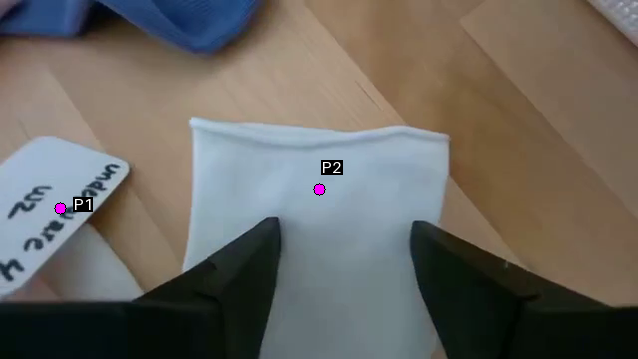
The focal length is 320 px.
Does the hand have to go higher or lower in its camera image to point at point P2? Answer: up
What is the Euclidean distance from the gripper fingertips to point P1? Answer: 9.3 cm
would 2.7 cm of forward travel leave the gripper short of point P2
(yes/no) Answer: no
